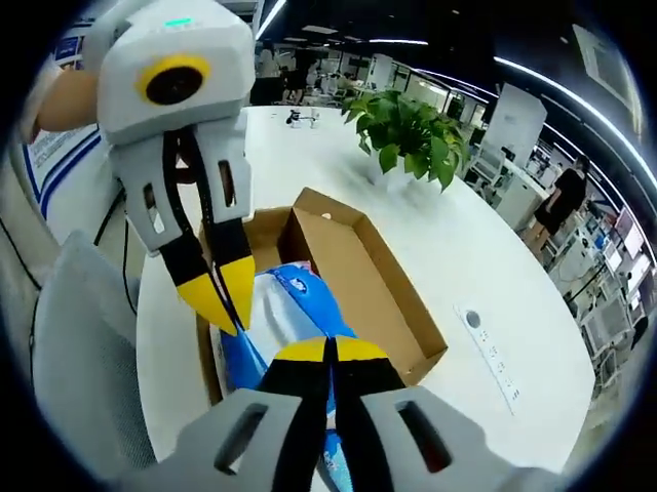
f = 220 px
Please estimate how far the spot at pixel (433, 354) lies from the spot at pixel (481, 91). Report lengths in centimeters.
633.8cm
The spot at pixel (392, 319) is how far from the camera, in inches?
12.3in
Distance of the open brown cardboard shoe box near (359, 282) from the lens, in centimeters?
31.6cm
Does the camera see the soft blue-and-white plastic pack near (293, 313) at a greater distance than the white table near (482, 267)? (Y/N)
N
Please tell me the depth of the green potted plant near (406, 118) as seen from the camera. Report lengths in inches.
16.7in
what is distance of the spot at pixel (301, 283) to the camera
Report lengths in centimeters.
16.6cm
